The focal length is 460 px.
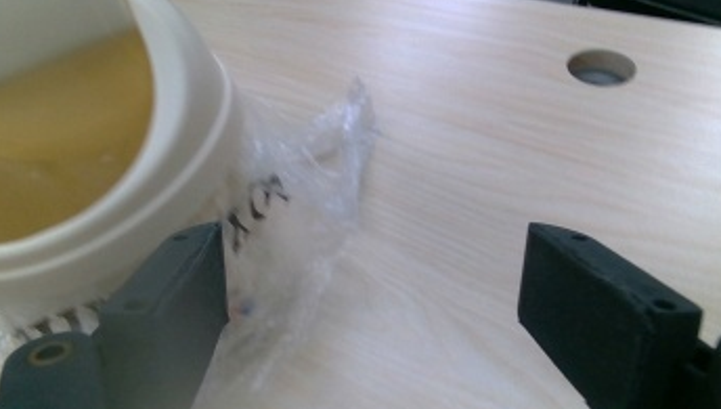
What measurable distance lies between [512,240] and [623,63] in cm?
21.5

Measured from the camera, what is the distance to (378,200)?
1.032 feet

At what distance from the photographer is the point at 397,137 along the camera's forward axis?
0.354m

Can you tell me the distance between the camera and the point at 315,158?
0.330 metres

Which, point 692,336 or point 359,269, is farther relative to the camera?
point 359,269

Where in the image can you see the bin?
[80, 181]

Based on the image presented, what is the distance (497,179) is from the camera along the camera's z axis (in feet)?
1.042

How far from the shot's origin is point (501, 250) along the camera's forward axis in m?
0.280

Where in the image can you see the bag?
(309, 191)

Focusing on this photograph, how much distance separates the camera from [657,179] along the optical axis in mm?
306

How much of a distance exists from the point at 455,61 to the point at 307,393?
1.006 feet

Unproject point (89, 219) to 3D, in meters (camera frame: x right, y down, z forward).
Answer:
(-0.084, 0.005, 0.135)

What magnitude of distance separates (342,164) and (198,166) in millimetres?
162

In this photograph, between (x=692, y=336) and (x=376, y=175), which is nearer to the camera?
(x=692, y=336)

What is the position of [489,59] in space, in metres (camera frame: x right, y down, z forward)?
(0.111, -0.125, 0.407)

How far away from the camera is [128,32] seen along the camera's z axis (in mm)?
162

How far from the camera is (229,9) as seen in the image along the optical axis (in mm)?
519

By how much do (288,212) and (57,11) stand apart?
0.388 ft

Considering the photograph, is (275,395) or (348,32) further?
(348,32)
